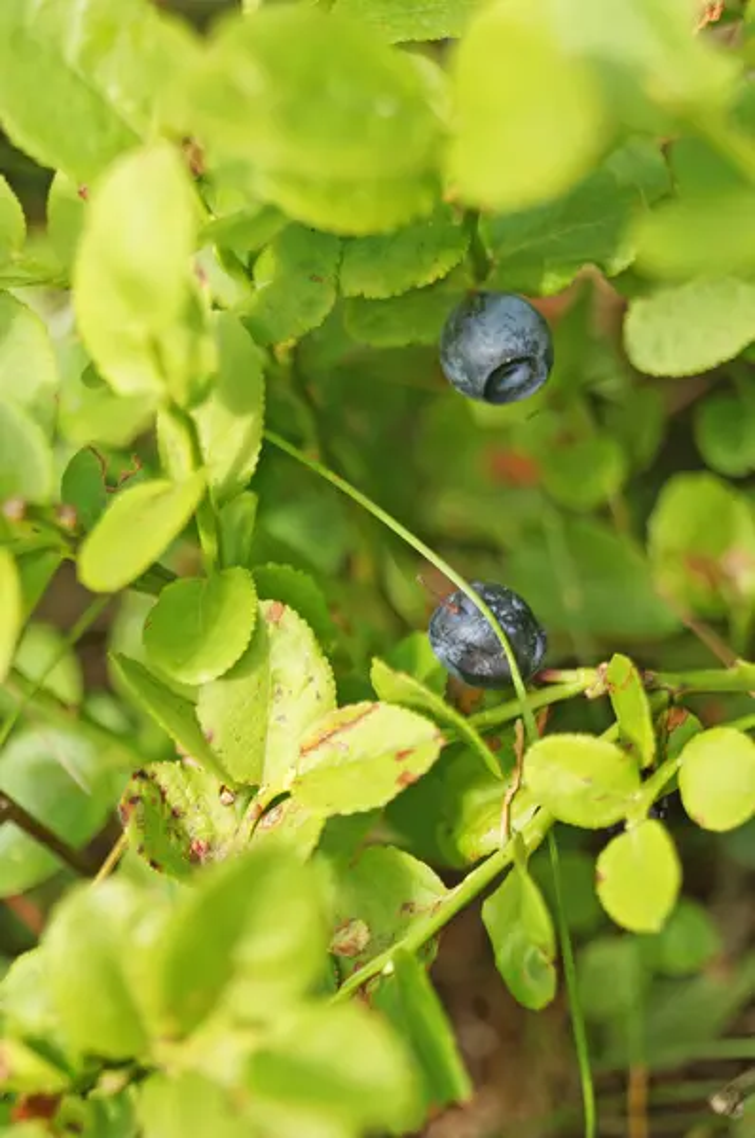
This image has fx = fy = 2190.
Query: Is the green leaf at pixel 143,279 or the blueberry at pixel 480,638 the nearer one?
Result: the green leaf
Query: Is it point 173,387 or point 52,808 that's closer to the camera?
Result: point 173,387
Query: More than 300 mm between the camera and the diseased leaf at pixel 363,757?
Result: no
